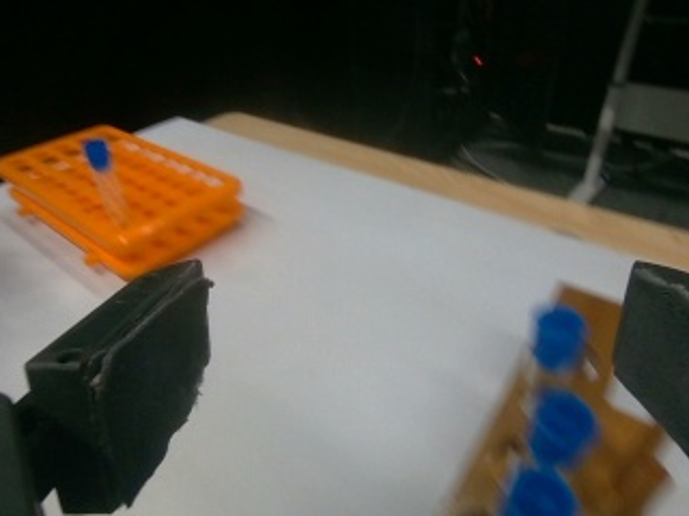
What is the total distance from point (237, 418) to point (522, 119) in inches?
69.52

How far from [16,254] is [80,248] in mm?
56

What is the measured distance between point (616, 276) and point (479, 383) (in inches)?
6.37

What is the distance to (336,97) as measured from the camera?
66.20 inches

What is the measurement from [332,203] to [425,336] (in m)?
0.197

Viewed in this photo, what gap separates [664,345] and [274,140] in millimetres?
620

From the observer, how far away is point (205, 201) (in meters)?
0.397

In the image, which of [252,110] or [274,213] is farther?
[252,110]

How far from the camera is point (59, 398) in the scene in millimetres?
60

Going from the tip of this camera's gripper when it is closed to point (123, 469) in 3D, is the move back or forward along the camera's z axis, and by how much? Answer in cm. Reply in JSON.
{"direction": "back", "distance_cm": 4.6}

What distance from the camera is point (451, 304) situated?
34.4 cm

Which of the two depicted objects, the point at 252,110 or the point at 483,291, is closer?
the point at 483,291

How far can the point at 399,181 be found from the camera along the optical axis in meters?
0.541

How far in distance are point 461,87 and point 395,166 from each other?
1.482m

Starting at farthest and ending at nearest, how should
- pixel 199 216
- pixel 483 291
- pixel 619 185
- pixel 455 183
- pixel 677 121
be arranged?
pixel 619 185 > pixel 677 121 > pixel 455 183 > pixel 199 216 > pixel 483 291

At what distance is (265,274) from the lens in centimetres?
38.5

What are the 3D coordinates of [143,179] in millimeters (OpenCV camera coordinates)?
(-182, -71, 430)

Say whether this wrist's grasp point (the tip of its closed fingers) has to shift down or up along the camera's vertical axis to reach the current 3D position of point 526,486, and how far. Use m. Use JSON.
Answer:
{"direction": "down", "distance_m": 0.048}

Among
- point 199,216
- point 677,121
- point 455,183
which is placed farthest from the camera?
point 677,121

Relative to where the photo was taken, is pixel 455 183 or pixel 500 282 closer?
pixel 500 282

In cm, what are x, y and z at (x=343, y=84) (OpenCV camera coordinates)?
(-0.3, -60.9, 164.4)

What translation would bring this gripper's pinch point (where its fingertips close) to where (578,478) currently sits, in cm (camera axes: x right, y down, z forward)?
(9.9, 10.0, 10.7)

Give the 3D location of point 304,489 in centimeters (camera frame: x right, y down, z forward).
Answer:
(-2.0, 11.9, 24.0)

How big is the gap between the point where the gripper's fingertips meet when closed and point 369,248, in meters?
0.294

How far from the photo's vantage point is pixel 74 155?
486 mm

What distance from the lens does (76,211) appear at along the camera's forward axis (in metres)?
0.387

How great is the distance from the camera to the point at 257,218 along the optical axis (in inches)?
17.90
